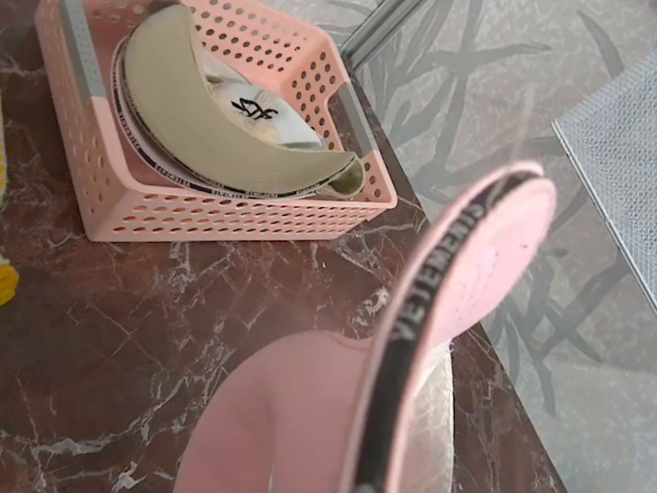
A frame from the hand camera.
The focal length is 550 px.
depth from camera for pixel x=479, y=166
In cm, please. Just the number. 77.6
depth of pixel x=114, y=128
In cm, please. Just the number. 36.0
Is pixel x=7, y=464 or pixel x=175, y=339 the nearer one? pixel x=7, y=464
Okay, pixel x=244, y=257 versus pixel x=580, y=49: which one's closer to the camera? pixel x=244, y=257
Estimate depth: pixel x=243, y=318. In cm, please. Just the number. 45.9
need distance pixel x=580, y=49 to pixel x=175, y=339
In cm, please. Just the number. 58.8
